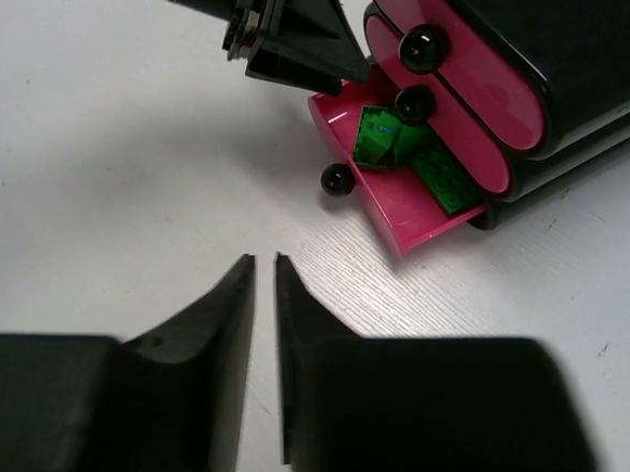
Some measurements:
[request] If I flick the dark green lego at (446,178) sideways toward whichever left-or-right border of the image is closest, does it go right or left?
[reply] right
[request] To keep the black knob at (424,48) in the shot while discarding one half, right or left, which half goes?
[reply] left
